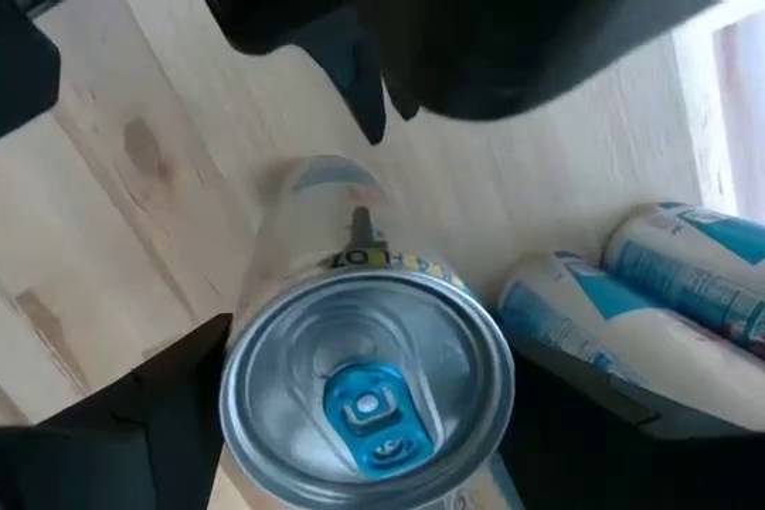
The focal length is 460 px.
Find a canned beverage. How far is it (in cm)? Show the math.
Pixel: (366, 390)
Edge pixels: (230, 451), (448, 267)
Span in the image = √((448 − 230)² + (451 − 267)²) = 285 px
True span ≈ 4.9 cm
Distance = focal length × true span / span in the image = 460 × 4.9 / 285 = 7.9 cm
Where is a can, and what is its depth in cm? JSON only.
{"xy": [571, 309], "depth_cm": 17.6}
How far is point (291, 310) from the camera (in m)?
0.08
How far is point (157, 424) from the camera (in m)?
0.06
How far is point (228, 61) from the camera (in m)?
0.19
